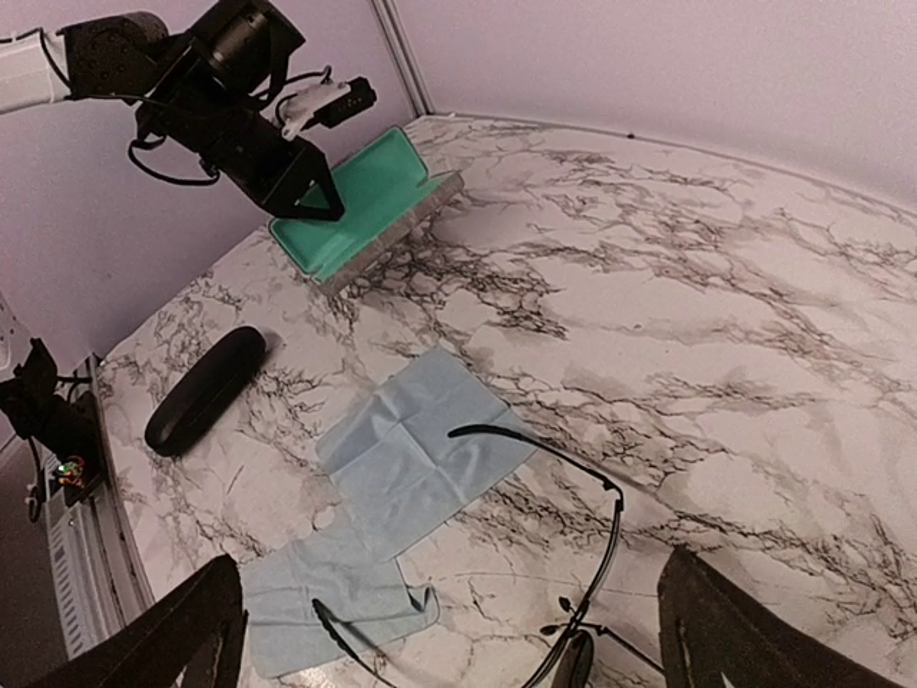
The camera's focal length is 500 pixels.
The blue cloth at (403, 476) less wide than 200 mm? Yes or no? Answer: yes
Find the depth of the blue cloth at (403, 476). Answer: ~333 mm
